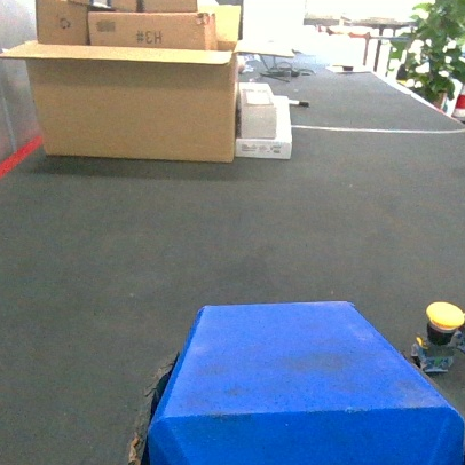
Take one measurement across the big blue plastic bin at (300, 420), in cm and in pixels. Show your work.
Actual span ≈ 4.7 cm
Edges: (151, 420), (463, 420)
Apparent span = 463 - 151 = 312 px
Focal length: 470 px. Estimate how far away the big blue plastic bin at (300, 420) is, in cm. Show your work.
Depth = focal length × actual span / apparent span = 470 × 4.7 / 312 = 7.1 cm
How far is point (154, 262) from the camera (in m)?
0.731
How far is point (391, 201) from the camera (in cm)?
97.2
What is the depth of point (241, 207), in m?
0.913
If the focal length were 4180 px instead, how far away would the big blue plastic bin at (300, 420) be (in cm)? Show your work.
Depth = focal length × actual span / apparent span = 4180 × 4.7 / 312 = 63.0 cm
